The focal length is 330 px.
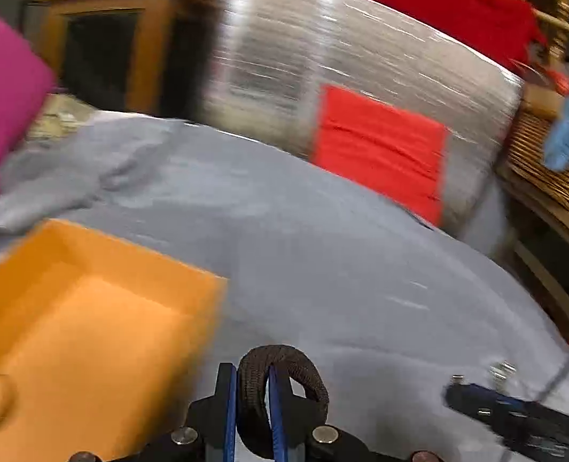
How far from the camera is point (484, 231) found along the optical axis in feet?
3.691

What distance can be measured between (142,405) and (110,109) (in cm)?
87.1

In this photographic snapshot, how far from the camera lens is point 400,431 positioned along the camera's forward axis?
0.263 m

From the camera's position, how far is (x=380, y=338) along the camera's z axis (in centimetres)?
37.4

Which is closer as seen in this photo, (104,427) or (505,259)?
(104,427)

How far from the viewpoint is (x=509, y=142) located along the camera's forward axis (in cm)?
89.8

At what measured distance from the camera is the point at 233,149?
0.649 metres

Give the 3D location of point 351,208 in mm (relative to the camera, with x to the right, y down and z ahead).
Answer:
(148, -53, 719)

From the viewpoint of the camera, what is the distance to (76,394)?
7.79 inches

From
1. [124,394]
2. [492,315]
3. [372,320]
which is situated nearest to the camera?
[124,394]

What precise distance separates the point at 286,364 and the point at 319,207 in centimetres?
55.5

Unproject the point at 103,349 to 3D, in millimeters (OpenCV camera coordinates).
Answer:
(-159, 101, 242)

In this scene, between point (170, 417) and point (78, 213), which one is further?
point (78, 213)

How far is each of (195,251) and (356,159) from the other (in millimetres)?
595

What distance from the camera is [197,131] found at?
0.657 m

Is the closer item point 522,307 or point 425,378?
point 425,378

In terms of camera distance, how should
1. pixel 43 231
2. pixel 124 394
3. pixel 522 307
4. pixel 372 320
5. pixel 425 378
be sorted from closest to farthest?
1. pixel 124 394
2. pixel 43 231
3. pixel 425 378
4. pixel 372 320
5. pixel 522 307

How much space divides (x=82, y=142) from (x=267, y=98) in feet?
2.079

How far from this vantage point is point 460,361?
14.70 inches

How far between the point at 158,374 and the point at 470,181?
112.4 centimetres

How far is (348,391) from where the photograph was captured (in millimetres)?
296

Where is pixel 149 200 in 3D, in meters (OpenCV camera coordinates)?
(-0.231, -0.058, 0.531)

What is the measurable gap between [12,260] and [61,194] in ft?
0.796
